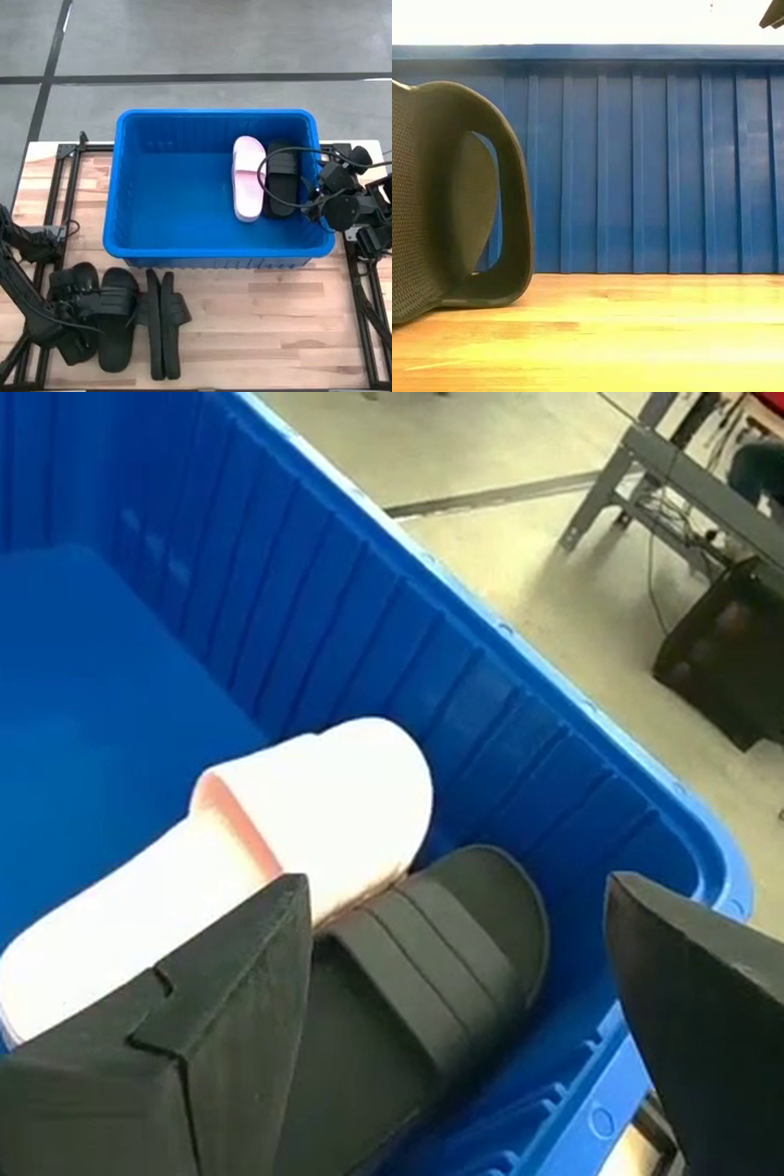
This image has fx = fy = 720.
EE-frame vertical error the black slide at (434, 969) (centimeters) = down: 14.4
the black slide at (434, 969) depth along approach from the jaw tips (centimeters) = 18.5
